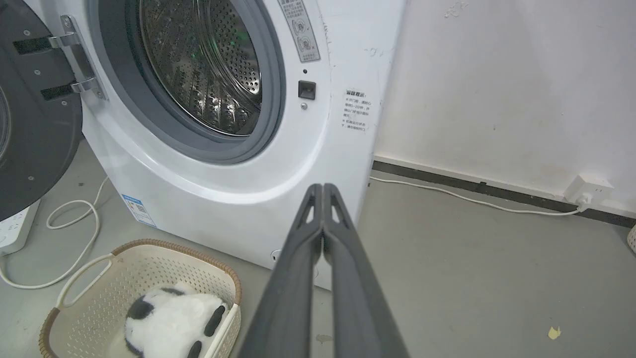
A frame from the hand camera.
Prompt: How far does the camera sit from the point at x=467, y=14 in inches? Round it.
Response: 24 in.

Prompt: How far are the point at x=63, y=330 and the point at x=130, y=179 from each other in inches? Round it.
Response: 12 in.

Prompt: What's the distance to the point at x=516, y=12 from the camera position in inches? Round it.
Response: 22 in.

